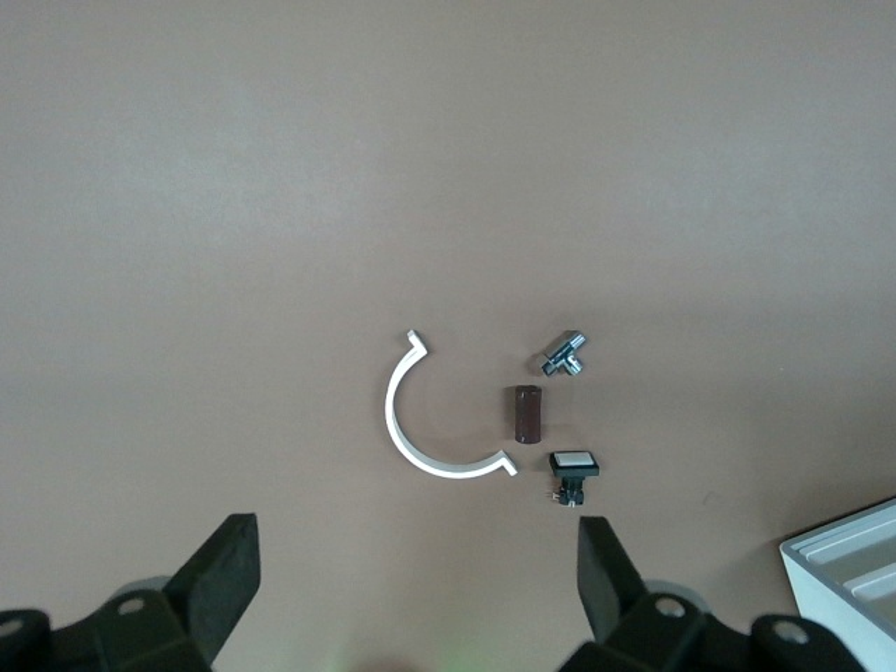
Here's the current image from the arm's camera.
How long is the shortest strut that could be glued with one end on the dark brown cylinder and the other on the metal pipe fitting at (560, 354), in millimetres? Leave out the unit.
17
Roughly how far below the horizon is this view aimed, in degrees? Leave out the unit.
80
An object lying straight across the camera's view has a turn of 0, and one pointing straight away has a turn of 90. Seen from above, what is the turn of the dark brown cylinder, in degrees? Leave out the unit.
89
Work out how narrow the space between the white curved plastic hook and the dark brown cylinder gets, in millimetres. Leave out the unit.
21
